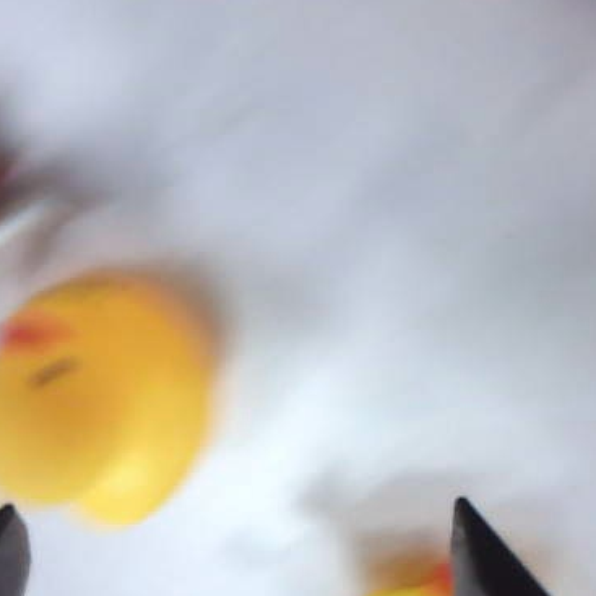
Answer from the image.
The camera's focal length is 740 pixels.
Question: Robot, how far are your fingertips from the yellow rubber duck located at (85,413)?
Answer: 0.039 m

